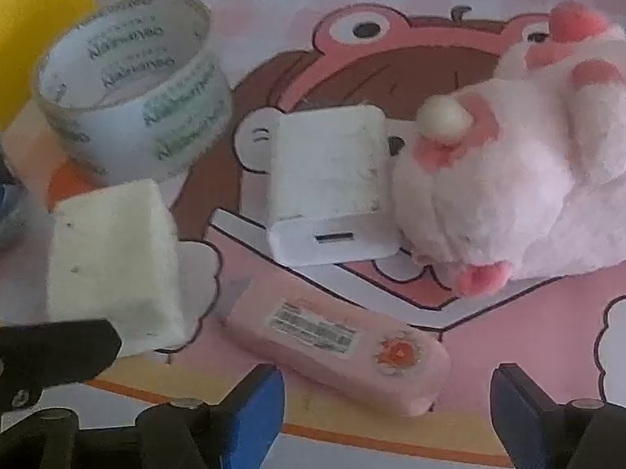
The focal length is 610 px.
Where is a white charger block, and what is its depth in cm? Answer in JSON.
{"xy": [329, 170], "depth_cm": 20.0}
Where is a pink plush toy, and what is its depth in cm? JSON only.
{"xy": [590, 156], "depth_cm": 15.4}
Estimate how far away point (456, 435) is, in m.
0.172
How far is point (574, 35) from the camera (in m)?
0.188
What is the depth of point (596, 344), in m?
0.186
